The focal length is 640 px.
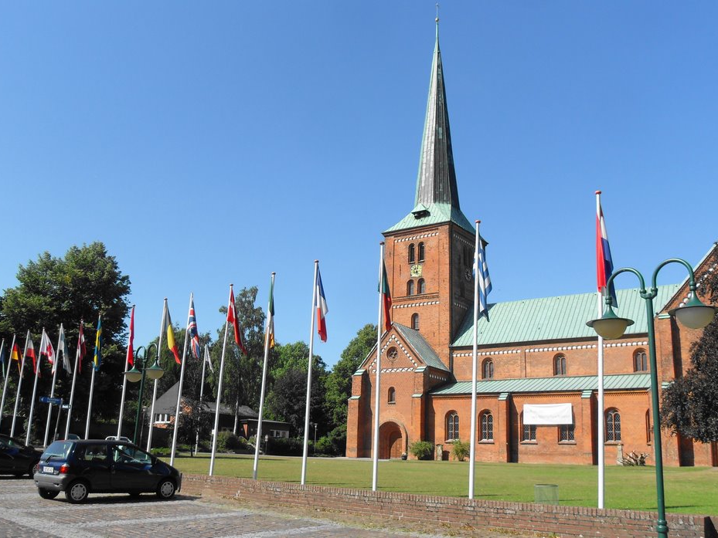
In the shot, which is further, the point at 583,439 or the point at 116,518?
the point at 583,439

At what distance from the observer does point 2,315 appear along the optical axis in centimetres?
5197

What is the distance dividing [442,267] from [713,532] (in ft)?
147

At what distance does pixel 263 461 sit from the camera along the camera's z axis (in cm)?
3902

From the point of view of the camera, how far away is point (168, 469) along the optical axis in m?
18.8

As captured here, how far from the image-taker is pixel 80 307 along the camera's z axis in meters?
50.9

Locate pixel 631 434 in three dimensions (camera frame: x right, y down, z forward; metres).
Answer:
(18.09, 11.01, 42.01)

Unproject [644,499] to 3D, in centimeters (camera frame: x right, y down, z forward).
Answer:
(791, 639, 1753)

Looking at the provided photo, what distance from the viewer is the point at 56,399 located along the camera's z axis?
3974 cm

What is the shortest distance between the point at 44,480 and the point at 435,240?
42581mm

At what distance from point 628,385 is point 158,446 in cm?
4312

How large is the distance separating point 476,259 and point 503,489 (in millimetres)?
8447

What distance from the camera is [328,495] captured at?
1627 centimetres

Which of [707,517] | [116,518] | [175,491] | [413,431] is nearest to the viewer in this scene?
[707,517]

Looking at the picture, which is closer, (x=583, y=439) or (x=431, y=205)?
(x=583, y=439)

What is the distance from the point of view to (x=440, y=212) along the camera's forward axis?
2233 inches

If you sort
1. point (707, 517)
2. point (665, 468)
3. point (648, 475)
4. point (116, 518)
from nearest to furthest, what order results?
point (707, 517) → point (116, 518) → point (648, 475) → point (665, 468)

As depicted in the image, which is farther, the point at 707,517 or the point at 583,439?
the point at 583,439

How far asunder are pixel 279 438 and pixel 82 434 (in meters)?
20.6

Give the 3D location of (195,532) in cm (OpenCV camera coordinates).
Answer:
(-319, 515, 1254)

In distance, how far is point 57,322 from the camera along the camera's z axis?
49.9 meters

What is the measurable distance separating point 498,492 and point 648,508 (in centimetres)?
556

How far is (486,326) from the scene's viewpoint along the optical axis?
55.3m
